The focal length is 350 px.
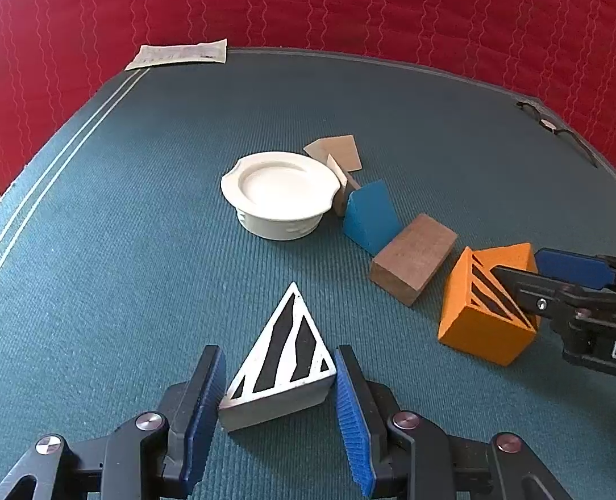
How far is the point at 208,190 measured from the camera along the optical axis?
0.720ft

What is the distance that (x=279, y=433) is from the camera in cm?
11.9

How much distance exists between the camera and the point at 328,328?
156 mm

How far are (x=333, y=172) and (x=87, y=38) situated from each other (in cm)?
58.0

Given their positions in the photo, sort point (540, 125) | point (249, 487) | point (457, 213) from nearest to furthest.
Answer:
point (249, 487)
point (457, 213)
point (540, 125)

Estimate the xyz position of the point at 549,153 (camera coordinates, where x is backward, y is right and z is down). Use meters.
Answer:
(-0.370, 0.320, -0.129)

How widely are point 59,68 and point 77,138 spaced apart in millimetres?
410

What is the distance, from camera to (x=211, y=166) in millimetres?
240

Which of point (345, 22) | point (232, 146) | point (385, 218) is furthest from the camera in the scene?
point (345, 22)

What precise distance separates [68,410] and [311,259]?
140 mm

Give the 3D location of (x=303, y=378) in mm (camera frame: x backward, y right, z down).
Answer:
(-107, -1, 41)

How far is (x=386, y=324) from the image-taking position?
0.162 m

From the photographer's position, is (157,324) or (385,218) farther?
(385,218)

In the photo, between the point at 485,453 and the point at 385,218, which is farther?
the point at 385,218

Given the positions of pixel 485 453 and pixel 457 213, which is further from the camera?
pixel 457 213

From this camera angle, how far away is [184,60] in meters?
0.419

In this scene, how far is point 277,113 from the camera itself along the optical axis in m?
0.317

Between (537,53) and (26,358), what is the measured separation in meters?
0.865

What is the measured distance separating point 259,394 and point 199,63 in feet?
1.527

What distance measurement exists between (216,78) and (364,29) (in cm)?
30.1

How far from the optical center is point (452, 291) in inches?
6.50

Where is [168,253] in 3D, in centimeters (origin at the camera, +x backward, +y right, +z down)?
(-17.7, -7.4, 0.2)

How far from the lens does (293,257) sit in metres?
0.185
